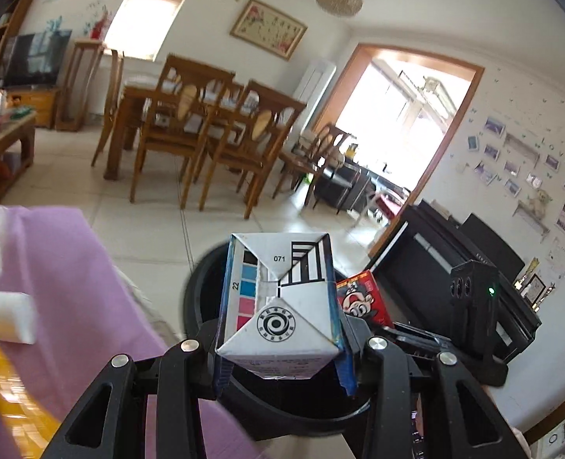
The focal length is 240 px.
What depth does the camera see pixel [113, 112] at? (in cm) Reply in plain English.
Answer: In camera coordinates, pixel [113, 112] has a depth of 150.4 centimetres.
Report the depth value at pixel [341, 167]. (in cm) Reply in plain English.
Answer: Pixel [341, 167] is at a depth of 310.4 centimetres.
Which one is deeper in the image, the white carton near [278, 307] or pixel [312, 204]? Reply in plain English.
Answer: As for pixel [312, 204] and the white carton near [278, 307], the farther away is pixel [312, 204].
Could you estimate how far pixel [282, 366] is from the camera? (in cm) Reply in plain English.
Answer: The depth of pixel [282, 366] is 8.5 centimetres.
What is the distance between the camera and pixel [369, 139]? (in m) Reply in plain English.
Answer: Pixel [369, 139] has a depth from the camera of 4.214 metres.
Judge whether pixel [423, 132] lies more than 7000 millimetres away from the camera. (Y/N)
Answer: N
